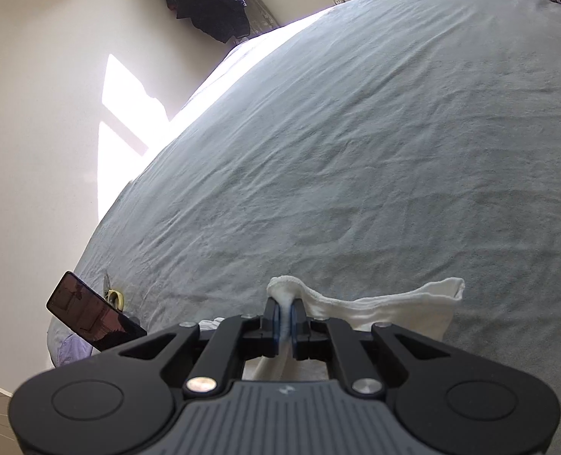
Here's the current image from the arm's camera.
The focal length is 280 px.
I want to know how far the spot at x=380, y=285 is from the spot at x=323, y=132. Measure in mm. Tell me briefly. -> Between the spot at x=380, y=285 and the spot at x=323, y=132, the distance is 262 mm.
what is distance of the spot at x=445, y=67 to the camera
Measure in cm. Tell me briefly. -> The spot at x=445, y=67 appears at a camera distance of 33.6 cm.
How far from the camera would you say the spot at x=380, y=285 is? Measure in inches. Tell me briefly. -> In camera coordinates, the spot at x=380, y=285 has a depth of 8.8 in.
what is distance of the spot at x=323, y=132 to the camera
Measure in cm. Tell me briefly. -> The spot at x=323, y=132 appears at a camera distance of 40.3 cm.
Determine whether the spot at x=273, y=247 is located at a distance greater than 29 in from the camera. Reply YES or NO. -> NO
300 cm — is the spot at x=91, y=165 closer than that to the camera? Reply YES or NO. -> YES
